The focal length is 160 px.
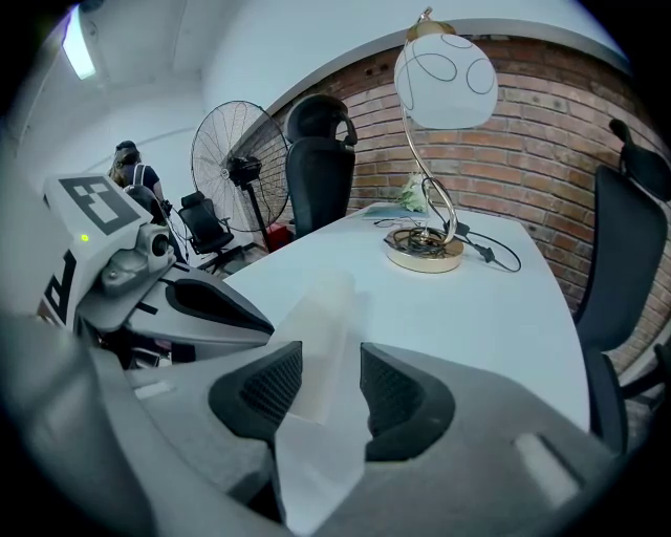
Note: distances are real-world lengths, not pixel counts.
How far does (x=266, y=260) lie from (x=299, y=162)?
0.25 metres

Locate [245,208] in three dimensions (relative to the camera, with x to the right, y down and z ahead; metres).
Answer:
(-1.362, -0.862, 2.183)

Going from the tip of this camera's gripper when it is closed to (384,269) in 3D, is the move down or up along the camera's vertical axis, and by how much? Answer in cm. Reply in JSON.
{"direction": "up", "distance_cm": 4.5}

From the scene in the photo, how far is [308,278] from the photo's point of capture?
0.27 meters

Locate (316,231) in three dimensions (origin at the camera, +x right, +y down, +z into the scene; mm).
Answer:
(-57, -102, 480)

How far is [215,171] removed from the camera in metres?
1.82

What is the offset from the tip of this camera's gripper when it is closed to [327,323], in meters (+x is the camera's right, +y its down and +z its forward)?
(-0.001, 0.018, 0.075)

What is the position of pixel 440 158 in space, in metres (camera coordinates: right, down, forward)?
(0.411, -0.407, 0.479)

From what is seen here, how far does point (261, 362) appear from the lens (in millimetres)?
67

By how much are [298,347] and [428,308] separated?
0.531 feet

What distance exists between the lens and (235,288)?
27.5cm

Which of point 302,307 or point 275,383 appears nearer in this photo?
point 275,383

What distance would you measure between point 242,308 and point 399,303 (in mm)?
178

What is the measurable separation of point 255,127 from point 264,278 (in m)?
1.42

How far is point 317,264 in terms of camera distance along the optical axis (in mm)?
307

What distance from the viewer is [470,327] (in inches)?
5.53

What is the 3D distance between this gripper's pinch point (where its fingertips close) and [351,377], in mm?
58

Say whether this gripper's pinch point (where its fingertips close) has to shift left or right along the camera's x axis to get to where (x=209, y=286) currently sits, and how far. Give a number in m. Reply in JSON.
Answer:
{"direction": "left", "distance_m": 0.099}

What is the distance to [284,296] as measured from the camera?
238 millimetres

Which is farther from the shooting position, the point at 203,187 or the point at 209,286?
the point at 203,187

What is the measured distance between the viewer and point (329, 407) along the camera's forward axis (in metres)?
0.10

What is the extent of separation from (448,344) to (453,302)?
0.07 m

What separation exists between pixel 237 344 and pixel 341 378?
9.4 cm

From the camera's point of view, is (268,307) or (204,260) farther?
(204,260)

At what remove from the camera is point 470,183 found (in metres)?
0.45

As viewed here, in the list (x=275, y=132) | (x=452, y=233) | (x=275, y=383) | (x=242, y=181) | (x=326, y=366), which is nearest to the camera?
(x=275, y=383)

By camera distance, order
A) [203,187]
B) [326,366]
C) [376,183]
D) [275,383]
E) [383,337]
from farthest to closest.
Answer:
[203,187]
[376,183]
[383,337]
[326,366]
[275,383]
